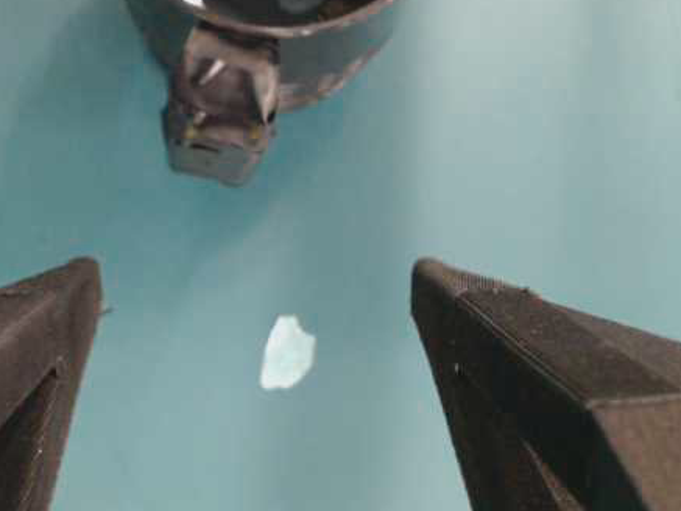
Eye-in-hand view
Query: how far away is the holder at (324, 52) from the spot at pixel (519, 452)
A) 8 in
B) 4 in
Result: B)
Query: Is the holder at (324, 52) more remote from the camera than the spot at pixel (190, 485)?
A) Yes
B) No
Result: B)
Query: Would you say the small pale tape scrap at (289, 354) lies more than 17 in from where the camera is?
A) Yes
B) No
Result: B)
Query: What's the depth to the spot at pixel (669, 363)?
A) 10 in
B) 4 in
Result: B)
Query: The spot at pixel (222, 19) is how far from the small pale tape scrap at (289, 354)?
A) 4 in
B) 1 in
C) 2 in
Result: A)
